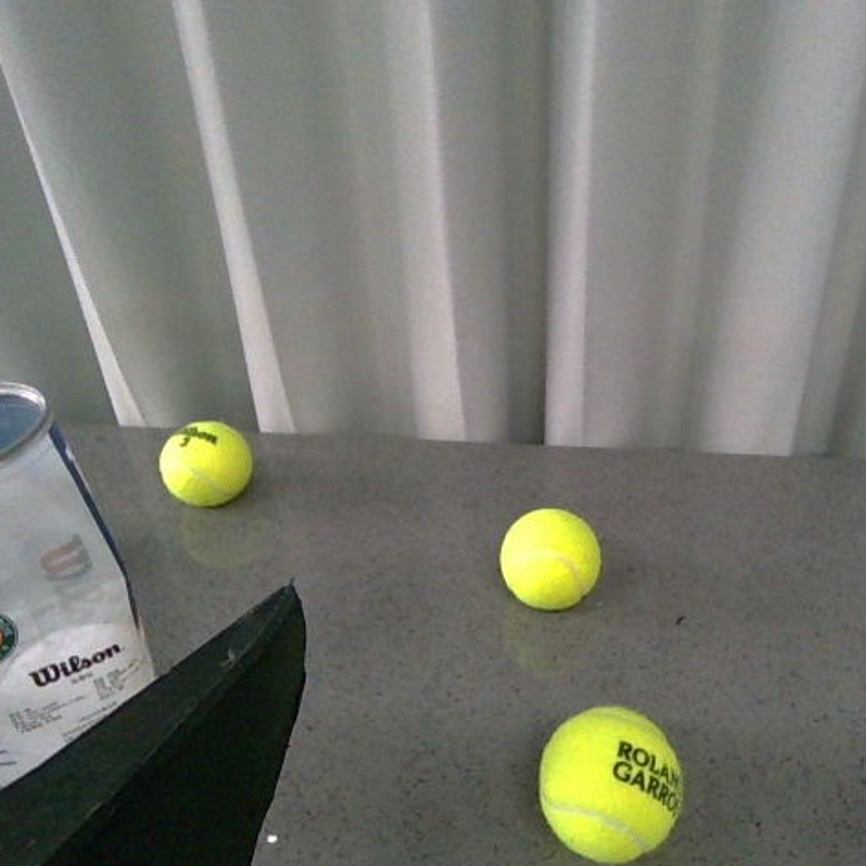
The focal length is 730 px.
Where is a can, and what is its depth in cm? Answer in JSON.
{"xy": [50, 650], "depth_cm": 26.3}
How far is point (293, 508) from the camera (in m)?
0.601
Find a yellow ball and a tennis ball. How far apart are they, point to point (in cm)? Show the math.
Yellow ball: at (204, 462), depth: about 56.4 cm
Tennis ball: at (612, 773), depth: about 32.3 cm
Difference in the image plane: about 32.2 cm
Depth difference = 56.4 - 32.3 = 24.1 cm
Distance = sqrt(difference in the image plane^2 + depth difference^2) = sqrt(32.2^2 + 24.1^2) = 40.2 cm
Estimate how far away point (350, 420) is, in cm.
72.9
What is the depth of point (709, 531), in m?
0.577
